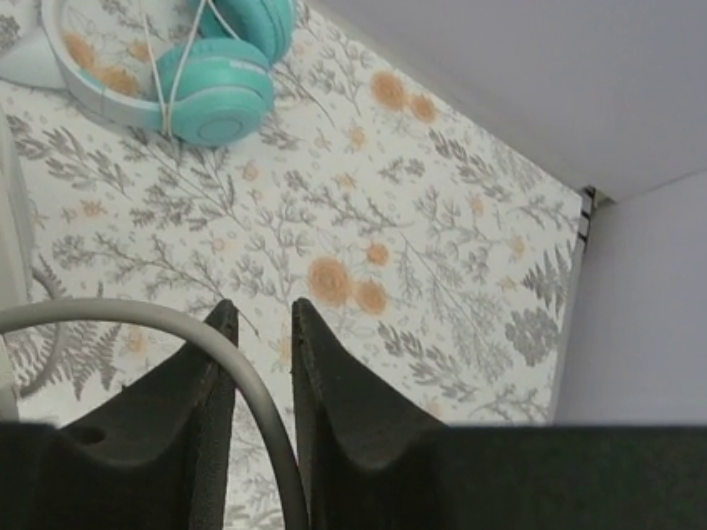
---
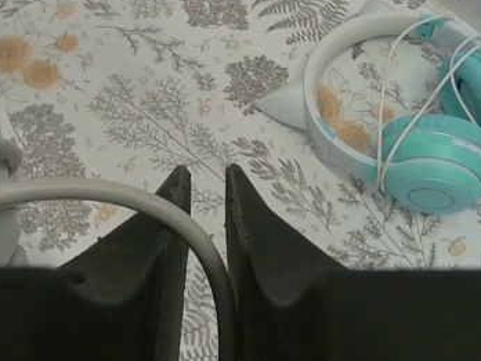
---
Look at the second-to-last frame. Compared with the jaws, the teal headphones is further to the left in the image.
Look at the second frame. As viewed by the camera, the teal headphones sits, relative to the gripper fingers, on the right.
